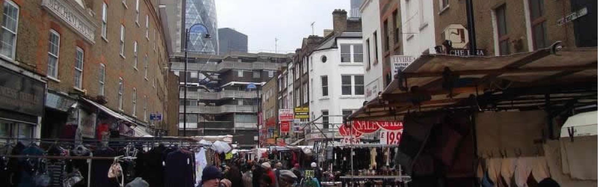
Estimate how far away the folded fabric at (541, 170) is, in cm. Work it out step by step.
Endpoints: (540, 156), (540, 180)
True size ≈ 24.3 cm
Size in pixels = 180 - 156 = 24 px
Focal length ≈ 500 px
Depth = focal length × true size / size in pixels = 500 × 24.3 / 24 = 506.2 cm
